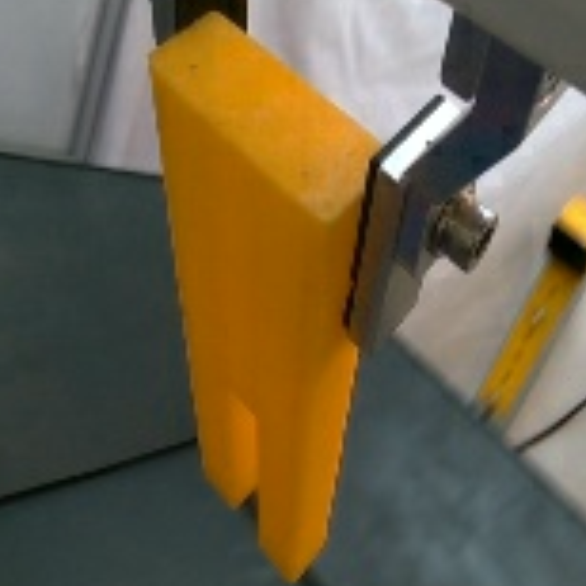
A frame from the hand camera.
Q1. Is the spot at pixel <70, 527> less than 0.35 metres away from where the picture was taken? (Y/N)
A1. N.

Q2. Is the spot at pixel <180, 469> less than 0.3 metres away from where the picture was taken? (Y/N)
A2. N.

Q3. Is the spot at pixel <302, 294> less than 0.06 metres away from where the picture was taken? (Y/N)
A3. N.

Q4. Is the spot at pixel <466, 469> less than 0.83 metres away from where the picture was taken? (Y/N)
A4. Y.

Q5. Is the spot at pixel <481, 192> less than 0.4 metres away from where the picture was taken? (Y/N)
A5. N.

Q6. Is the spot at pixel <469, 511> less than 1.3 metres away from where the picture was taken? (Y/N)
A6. Y.

